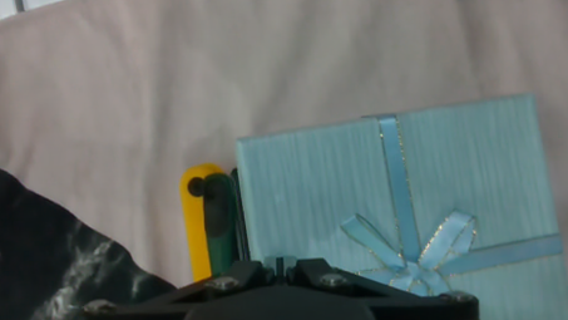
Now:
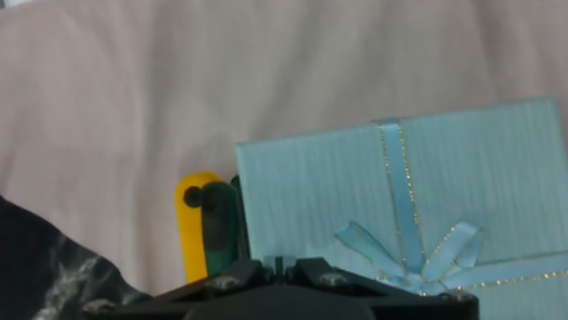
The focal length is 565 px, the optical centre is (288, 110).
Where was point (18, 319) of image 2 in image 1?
[39, 297]
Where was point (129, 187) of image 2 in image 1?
[139, 177]
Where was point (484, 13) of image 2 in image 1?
[468, 14]
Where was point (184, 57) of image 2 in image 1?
[189, 56]
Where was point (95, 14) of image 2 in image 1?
[106, 17]
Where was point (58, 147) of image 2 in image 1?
[73, 140]
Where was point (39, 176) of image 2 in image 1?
[56, 166]
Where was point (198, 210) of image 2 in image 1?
[201, 199]
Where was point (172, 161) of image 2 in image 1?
[178, 152]
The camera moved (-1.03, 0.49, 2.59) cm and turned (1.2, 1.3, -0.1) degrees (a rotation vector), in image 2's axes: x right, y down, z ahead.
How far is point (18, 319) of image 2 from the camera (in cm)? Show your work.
Match in image 1: (39, 297)
Lens distortion: small
With the camera's turn undone = (39, 297) rotated by (-1.2, -1.3, 0.1) degrees = (21, 312)
Shift in y = 312 - 319 = -7 px, too small to triangulate
Depth by eye ≈ 33.7 cm
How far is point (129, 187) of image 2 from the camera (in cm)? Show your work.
Match in image 1: (139, 177)
Lens distortion: small
With the camera's turn undone = (139, 177) rotated by (-1.2, -1.3, 0.1) degrees = (125, 189)
Shift in x = 125 - 129 = -4 px, too small to triangulate
Depth by eye ≈ 33.9 cm
